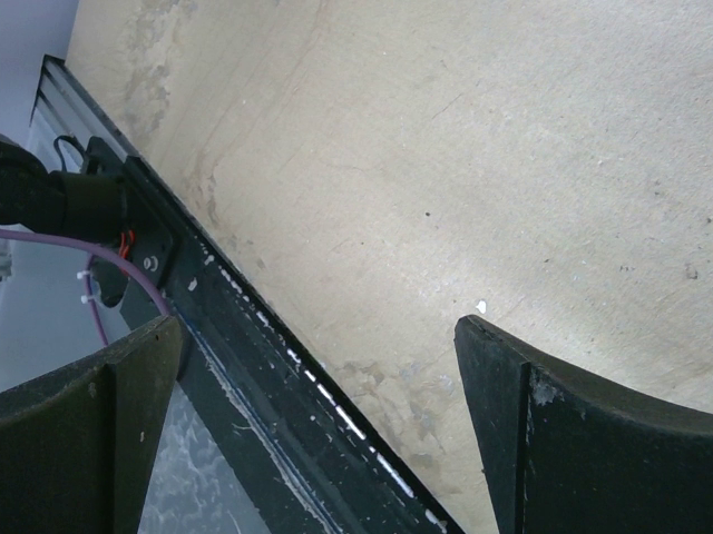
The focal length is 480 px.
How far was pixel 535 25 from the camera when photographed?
0.222m

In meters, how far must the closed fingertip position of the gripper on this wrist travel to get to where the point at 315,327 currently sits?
0.158

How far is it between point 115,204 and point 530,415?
0.415m

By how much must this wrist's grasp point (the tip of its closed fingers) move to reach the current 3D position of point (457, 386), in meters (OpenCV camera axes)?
(0.063, 0.042, 0.097)

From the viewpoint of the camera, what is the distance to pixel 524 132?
0.740 feet

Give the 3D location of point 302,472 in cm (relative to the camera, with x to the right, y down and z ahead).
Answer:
(-3.5, 13.3, 30.7)

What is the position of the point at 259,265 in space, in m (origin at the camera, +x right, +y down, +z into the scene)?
(-0.070, -0.001, 0.338)

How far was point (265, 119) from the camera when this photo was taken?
334 millimetres

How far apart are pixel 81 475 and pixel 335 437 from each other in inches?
8.66

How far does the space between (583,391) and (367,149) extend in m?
0.215

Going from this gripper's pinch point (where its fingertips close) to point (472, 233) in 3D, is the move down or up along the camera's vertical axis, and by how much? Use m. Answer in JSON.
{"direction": "up", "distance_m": 0.034}

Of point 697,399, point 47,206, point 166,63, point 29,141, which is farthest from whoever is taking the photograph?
point 29,141

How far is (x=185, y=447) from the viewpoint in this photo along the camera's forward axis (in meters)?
0.383

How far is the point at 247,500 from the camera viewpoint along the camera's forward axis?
0.334m

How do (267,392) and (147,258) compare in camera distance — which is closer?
(267,392)

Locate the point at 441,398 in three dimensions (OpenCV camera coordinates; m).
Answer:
(0.043, 0.068, 0.251)

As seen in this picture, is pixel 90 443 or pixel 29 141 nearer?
pixel 90 443

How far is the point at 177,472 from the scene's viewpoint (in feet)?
1.281

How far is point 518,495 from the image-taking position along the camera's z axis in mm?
106

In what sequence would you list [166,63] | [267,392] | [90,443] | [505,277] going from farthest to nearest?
1. [166,63]
2. [267,392]
3. [505,277]
4. [90,443]

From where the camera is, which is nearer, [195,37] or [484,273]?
[484,273]

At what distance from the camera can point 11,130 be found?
0.601m

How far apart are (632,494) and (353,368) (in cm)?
22.3

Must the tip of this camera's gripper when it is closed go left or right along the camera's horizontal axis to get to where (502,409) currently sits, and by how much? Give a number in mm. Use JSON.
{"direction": "right", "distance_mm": 46}

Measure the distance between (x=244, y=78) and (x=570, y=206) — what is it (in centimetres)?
24.7

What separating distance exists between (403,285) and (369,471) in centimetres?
10.9

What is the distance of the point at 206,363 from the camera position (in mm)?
366
